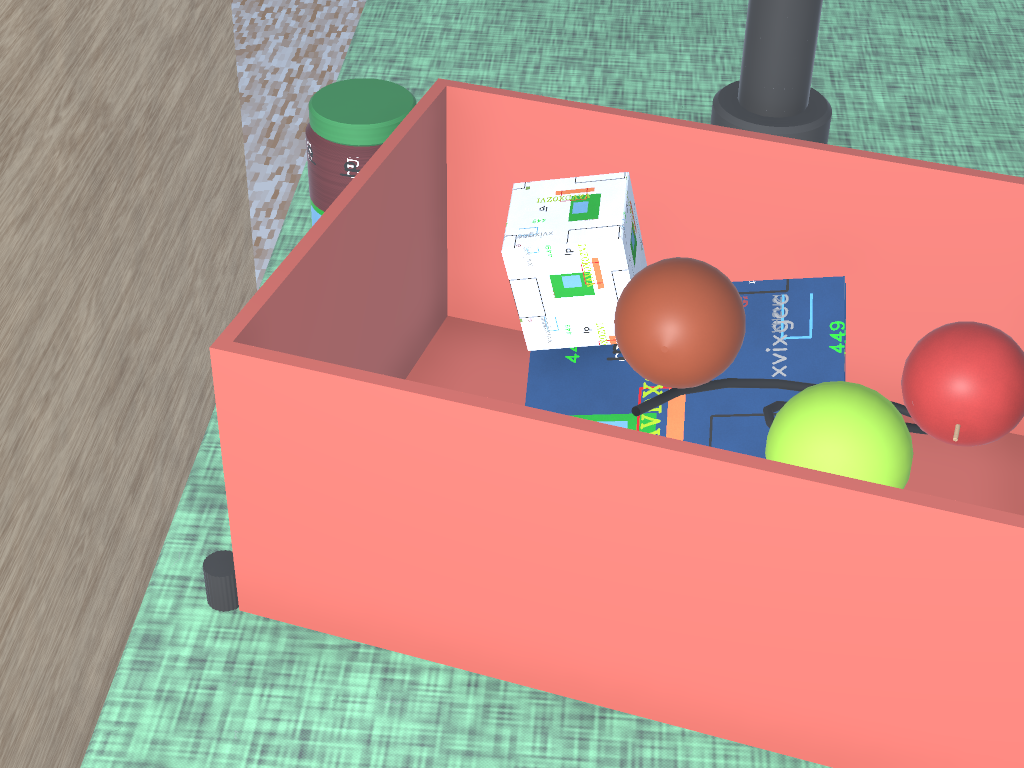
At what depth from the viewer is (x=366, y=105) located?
3.304 feet

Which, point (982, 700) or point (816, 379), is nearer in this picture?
point (982, 700)

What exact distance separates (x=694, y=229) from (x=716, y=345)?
19.2 cm

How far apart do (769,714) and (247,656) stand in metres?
0.264

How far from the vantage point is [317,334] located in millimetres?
856

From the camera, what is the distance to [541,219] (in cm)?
89.5

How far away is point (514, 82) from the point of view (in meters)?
1.358

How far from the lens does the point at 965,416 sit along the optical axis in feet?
2.779

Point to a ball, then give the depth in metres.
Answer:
(679, 322), 0.790 metres

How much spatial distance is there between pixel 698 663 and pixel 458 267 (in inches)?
14.59

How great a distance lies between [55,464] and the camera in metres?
1.711

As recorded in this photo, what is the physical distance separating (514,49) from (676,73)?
0.472 feet

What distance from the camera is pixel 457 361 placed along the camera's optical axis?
1.031 meters

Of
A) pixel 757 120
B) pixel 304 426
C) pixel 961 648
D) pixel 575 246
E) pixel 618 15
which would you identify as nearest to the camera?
pixel 961 648

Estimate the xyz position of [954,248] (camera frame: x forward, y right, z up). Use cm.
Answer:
(92.5, 25.3, 7.7)

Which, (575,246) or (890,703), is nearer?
(890,703)

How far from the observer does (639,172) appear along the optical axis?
964 mm

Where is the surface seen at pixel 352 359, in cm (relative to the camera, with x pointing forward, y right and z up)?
(91.6, -9.0, 1.4)
